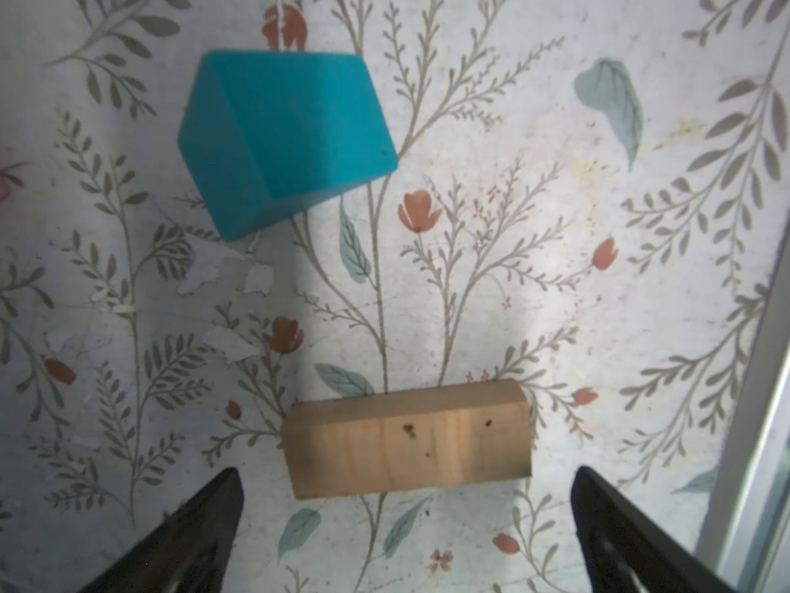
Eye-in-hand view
Compared with the teal block @ [285, 139], the jaws are further to the right in the image.
The photo shows the teal block @ [285, 139], relative to the plain tan wooden bar, on the left.
Along the image's vertical axis, the plain tan wooden bar is displaced from the teal block @ [285, 139] in this direction: down.
